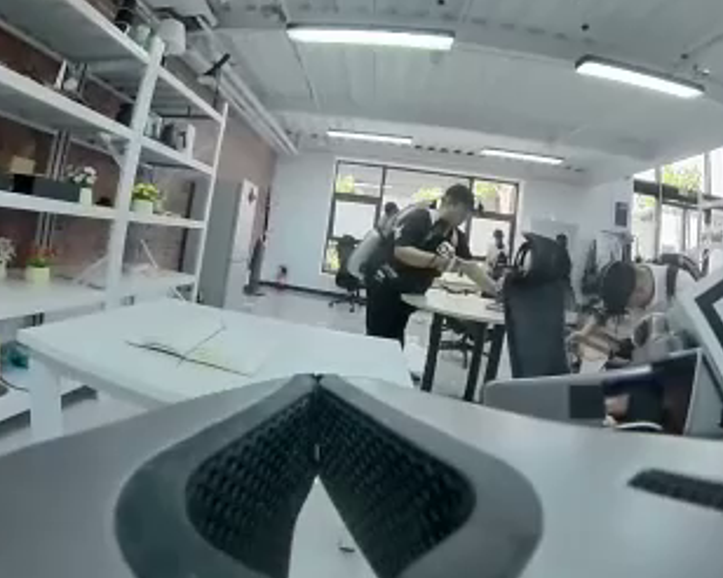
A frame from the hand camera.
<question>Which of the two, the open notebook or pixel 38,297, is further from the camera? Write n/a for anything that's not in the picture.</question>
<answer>pixel 38,297</answer>
